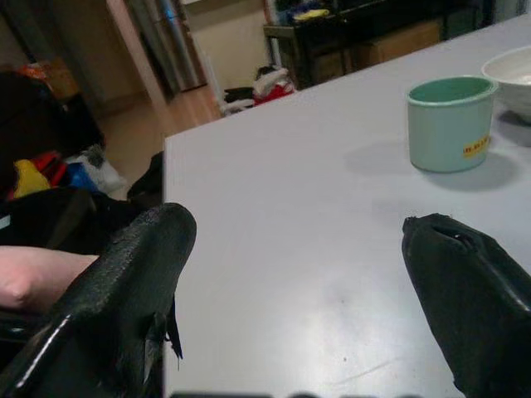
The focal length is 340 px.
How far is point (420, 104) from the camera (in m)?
0.342
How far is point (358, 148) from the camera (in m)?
0.458
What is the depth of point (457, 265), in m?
0.075
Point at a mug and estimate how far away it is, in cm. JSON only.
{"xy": [450, 123], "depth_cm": 33.0}
